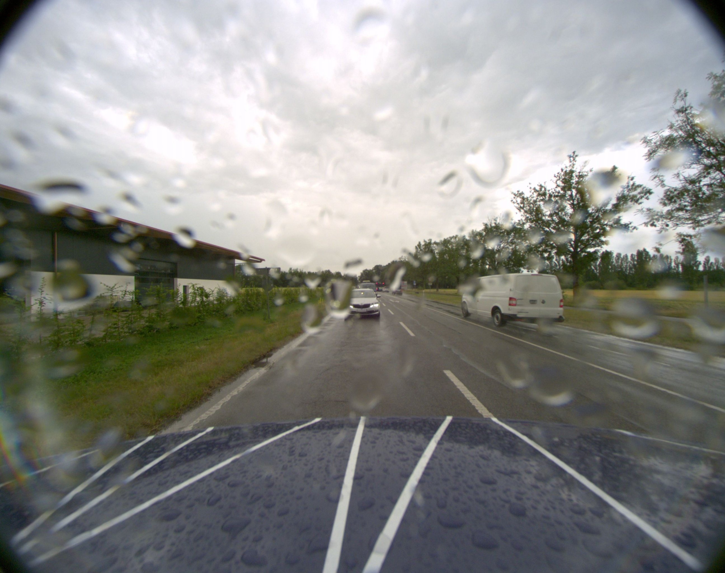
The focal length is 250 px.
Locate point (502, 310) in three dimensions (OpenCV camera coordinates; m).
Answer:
(4.76, 0.74, 8.74)

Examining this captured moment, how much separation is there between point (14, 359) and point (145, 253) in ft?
92.1

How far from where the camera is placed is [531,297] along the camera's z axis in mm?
7375

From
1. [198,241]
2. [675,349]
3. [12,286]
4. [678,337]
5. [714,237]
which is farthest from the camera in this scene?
[12,286]

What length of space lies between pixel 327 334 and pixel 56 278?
24.8 meters

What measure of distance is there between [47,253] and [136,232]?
23.8 feet

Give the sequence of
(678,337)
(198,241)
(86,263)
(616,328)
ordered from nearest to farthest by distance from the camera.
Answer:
(678,337) < (616,328) < (86,263) < (198,241)

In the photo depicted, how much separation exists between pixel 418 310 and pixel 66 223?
28.1 meters

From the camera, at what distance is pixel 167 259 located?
30467mm

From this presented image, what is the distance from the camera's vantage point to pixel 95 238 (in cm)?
2238

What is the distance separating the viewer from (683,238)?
42.3 feet

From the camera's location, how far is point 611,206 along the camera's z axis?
19184 millimetres

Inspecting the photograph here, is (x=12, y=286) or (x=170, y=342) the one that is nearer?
(x=170, y=342)

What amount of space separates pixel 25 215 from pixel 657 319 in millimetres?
39453

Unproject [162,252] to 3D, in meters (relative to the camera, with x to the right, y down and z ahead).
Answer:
(-23.57, -4.27, 29.73)

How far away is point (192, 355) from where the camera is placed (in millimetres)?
7413

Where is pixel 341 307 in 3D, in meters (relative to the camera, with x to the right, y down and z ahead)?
(-1.89, 1.48, 21.06)

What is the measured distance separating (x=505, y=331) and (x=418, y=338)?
3.29 m

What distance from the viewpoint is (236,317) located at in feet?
46.4

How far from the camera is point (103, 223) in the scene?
68.3 feet

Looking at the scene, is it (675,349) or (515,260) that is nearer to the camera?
(675,349)

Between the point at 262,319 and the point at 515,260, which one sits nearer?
the point at 262,319

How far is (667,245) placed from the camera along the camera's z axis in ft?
44.7
